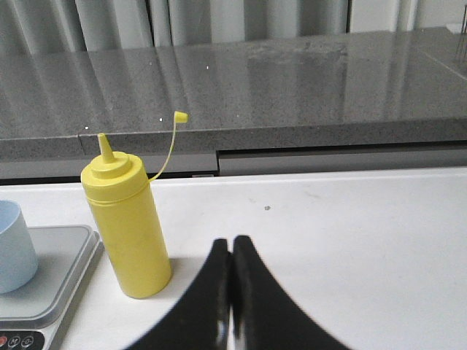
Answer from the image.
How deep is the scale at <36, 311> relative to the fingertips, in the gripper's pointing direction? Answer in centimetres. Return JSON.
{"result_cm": 19.9}
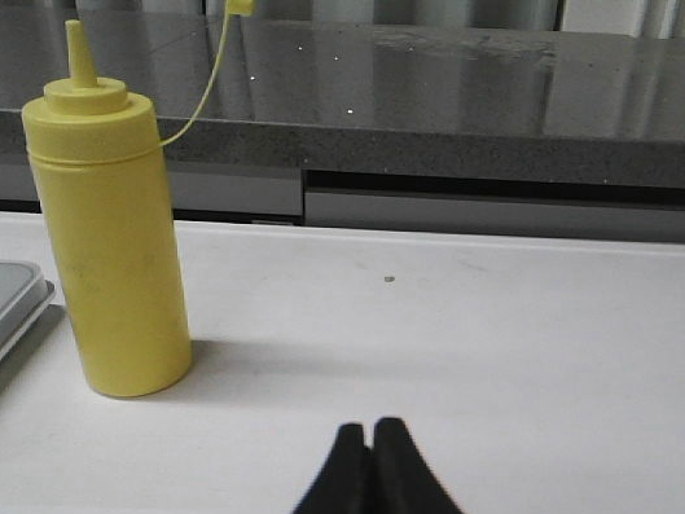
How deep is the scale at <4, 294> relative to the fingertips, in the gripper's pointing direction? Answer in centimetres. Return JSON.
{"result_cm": 27.5}
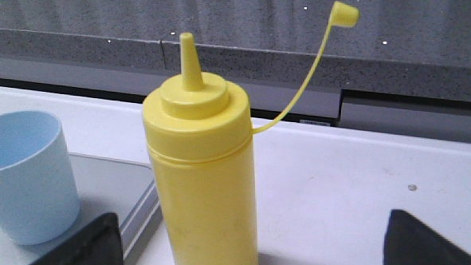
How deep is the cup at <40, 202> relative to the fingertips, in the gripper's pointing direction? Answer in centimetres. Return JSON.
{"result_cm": 14.4}
